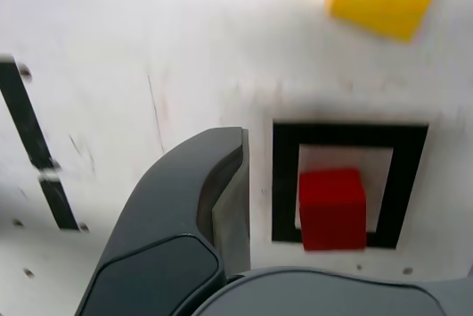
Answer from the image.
If a grasp were aimed at the exact centre of this view, on which side of the red cube located at (333, 209) would the gripper close, right or left?
[1] left
[2] right
[1]
Sharing only one half of the picture, right or left, which half would mostly show the red cube located at (333, 209)?
[1] right
[2] left
[1]
